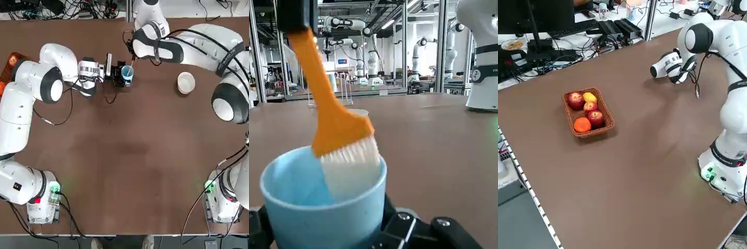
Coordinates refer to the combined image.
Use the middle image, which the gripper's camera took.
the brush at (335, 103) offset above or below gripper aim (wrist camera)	up by 7 cm
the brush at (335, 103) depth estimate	11 cm
